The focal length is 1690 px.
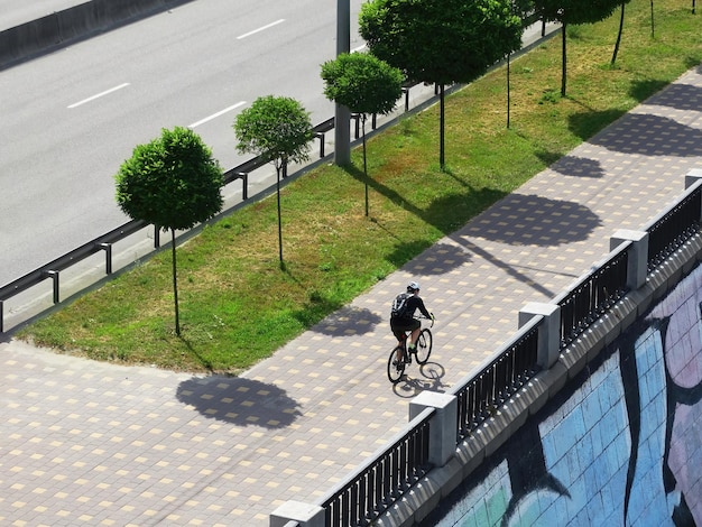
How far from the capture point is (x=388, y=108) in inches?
1230

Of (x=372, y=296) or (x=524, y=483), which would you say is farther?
(x=372, y=296)

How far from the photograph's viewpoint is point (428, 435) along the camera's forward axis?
59.0ft

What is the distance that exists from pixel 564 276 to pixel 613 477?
22.2ft

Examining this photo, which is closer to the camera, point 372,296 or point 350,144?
point 372,296

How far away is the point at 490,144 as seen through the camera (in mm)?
35938

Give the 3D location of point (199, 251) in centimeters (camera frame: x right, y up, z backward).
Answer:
(-270, 21, -3006)

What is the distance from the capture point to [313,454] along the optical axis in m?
22.8

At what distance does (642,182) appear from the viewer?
33.7m

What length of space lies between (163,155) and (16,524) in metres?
7.03

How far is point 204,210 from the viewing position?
2623 cm

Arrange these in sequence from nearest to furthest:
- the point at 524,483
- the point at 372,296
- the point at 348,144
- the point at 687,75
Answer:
the point at 524,483
the point at 372,296
the point at 348,144
the point at 687,75

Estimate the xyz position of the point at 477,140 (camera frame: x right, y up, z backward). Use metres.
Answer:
(2.69, 2.62, -36.12)

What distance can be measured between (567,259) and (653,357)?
18.6ft

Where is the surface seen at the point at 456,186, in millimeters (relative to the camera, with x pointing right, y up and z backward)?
(2097, 1520, -33469)

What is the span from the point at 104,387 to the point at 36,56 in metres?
19.6

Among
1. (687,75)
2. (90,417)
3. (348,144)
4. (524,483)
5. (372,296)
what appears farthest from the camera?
(687,75)

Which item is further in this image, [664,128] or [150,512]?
[664,128]

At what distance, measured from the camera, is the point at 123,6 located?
151 ft

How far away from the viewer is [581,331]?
21.7 meters

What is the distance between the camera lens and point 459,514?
1828 cm

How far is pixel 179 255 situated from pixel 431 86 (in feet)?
39.9

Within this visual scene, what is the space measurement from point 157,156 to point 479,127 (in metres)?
12.4
